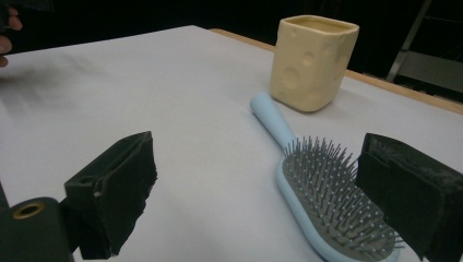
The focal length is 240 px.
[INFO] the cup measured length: 13.9 cm
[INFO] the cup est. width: 9.8 cm
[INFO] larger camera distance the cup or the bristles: the cup
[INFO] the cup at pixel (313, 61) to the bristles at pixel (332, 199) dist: 17.0 cm
